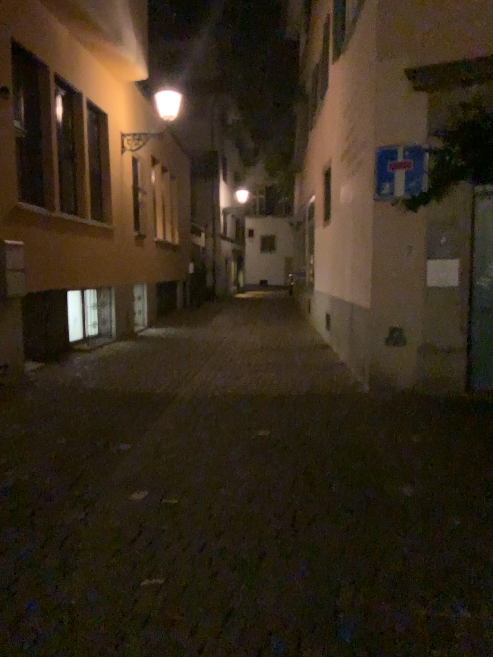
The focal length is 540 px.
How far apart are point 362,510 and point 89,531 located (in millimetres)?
1536

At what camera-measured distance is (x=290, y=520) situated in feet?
9.93

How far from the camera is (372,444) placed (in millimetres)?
4168

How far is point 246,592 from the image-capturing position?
2398mm

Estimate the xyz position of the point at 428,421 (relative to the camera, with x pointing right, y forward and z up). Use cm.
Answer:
(158, 464, -86)

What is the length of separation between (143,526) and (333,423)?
2.18 meters

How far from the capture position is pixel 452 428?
4.42 metres

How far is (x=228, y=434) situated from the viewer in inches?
178

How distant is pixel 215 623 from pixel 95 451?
220cm

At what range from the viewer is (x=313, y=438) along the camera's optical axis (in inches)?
171

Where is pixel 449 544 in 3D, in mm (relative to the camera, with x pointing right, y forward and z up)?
(1036, 2740, -1133)

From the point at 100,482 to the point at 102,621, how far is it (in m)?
1.40

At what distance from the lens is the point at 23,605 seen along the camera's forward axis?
2320 mm

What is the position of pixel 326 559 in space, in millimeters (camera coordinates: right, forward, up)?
(396, 2646, -1170)

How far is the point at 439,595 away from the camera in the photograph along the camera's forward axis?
92.8 inches

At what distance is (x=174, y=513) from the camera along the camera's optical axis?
3139 mm
